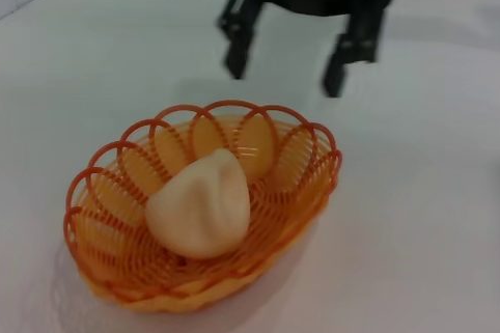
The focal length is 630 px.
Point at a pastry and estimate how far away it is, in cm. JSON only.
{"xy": [200, 203], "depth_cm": 32.7}
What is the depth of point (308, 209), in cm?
32.7
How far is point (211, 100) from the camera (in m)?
0.499
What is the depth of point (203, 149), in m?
0.403
